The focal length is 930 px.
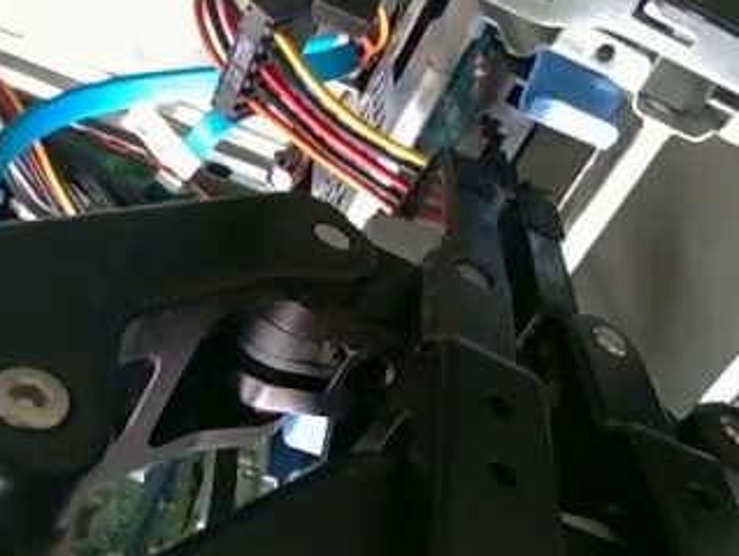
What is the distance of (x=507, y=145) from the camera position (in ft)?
0.541

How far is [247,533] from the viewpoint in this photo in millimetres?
74

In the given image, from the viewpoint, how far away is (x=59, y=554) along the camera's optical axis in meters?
0.073

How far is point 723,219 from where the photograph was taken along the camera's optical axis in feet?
0.758

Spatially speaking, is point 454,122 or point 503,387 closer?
point 503,387

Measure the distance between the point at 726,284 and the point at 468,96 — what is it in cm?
9.7

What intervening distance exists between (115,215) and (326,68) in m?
0.121

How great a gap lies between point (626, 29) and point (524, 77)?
24 millimetres

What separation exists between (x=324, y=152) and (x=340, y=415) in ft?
0.194

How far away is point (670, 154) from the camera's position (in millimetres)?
271

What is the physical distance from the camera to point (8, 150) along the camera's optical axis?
182mm

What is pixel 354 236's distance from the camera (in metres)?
0.118

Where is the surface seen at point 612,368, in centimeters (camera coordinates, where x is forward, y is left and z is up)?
(11.9, -3.2, -1.2)

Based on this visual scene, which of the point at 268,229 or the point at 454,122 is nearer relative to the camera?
the point at 268,229

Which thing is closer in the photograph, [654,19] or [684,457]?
[684,457]

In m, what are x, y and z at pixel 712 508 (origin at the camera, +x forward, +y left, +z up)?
(0.090, -0.034, -0.023)

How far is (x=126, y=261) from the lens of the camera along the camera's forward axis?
92 millimetres

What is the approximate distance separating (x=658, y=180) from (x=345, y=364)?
0.626 feet

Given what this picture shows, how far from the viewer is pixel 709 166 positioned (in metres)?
0.248

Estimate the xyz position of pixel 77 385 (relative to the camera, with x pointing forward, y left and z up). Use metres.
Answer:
(0.076, 0.024, -0.009)

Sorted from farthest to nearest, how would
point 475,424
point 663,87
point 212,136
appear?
point 212,136 > point 663,87 > point 475,424

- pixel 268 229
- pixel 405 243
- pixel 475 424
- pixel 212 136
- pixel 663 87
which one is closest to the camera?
pixel 475 424
